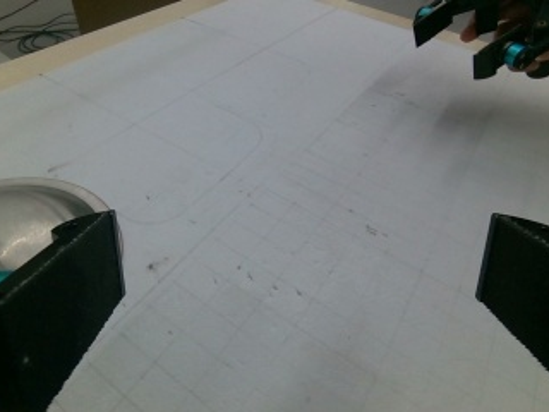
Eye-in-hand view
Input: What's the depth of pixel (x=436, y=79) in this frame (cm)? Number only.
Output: 43.2
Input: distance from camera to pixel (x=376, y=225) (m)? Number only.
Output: 0.264
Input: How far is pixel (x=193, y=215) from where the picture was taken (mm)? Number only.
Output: 252
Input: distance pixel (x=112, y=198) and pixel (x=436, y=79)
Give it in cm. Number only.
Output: 37.4
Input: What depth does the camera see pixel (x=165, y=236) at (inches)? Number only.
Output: 9.4
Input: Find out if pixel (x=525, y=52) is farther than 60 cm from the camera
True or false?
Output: False
